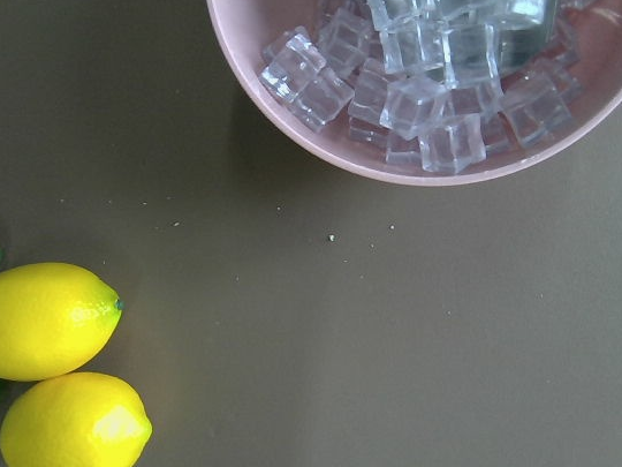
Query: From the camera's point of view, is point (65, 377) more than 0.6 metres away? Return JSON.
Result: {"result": false}
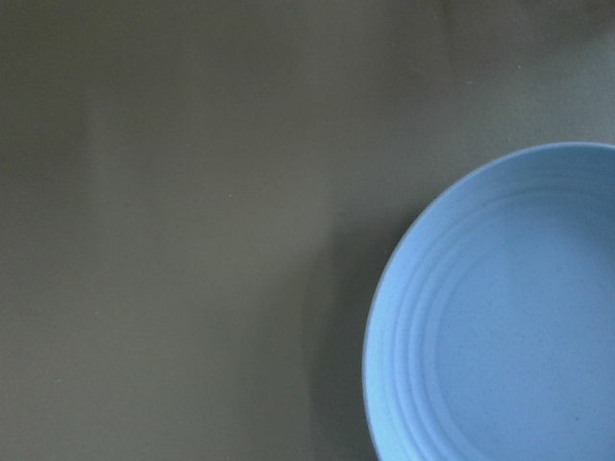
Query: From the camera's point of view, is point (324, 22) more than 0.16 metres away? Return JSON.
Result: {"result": true}
